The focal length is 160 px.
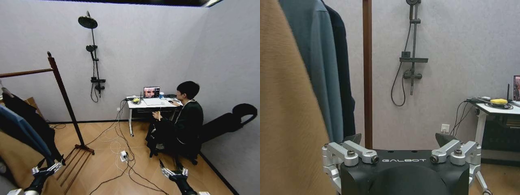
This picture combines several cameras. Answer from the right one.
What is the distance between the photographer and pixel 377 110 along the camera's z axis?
6.046 ft

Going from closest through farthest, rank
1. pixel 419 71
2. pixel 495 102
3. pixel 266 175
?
pixel 266 175, pixel 495 102, pixel 419 71

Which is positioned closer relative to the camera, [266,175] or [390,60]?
[266,175]

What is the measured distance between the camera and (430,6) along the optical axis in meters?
1.557

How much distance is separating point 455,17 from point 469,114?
998mm

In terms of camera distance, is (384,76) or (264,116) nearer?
(264,116)

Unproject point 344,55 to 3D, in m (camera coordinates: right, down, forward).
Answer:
(-0.123, -0.116, 0.421)

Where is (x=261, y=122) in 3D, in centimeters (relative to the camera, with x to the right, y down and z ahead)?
(-21.6, 3.8, 26.4)

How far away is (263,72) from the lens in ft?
0.881

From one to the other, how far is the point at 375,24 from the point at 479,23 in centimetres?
103.0

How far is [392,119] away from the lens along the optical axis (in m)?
1.843

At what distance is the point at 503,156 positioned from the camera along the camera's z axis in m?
1.781

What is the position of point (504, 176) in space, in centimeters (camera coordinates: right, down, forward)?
(114.9, 77.7, 160.5)

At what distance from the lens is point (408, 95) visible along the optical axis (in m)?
1.759

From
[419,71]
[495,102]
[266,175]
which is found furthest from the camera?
[419,71]

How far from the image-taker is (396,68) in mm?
1719

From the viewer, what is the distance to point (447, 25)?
5.163 feet

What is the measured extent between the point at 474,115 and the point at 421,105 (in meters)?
0.566

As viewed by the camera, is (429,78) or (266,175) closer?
(266,175)

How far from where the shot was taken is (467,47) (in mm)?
1594

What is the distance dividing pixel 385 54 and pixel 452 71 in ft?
2.395

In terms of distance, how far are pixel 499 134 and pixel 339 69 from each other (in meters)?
1.681

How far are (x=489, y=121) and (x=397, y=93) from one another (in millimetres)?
950
